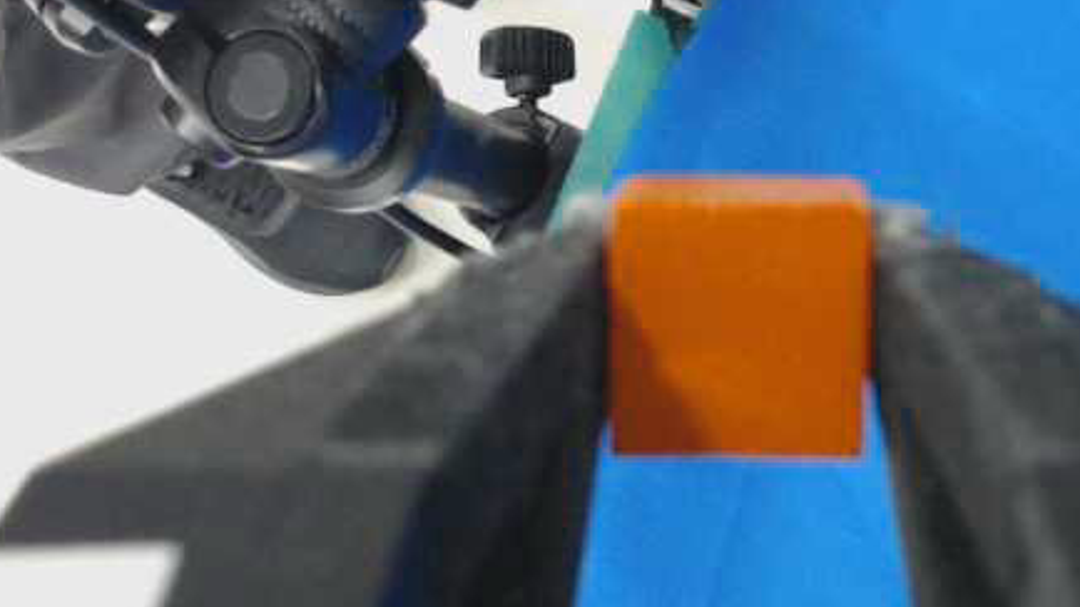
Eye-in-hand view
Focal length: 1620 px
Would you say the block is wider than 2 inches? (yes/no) No.
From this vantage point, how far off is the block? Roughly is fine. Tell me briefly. I'd say 6 inches.
